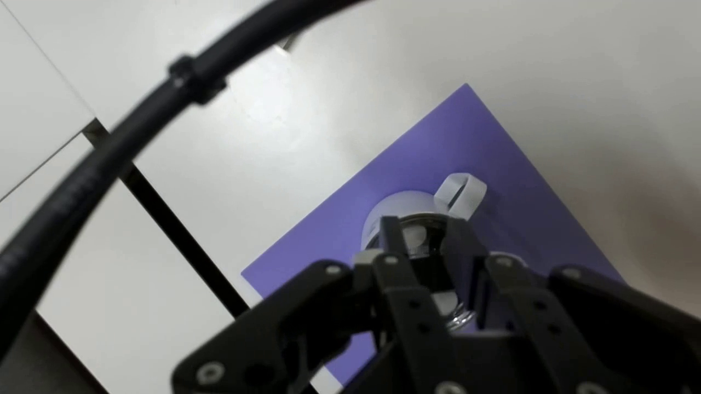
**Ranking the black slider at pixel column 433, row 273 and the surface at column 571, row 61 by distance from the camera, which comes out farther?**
surface at column 571, row 61

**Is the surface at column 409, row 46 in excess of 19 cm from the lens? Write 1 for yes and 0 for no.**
1

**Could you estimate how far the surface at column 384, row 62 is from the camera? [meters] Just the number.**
0.327

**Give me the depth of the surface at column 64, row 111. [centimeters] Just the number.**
35.1

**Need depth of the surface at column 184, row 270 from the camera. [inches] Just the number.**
14.5

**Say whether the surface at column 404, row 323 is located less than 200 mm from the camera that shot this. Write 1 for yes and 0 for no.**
1

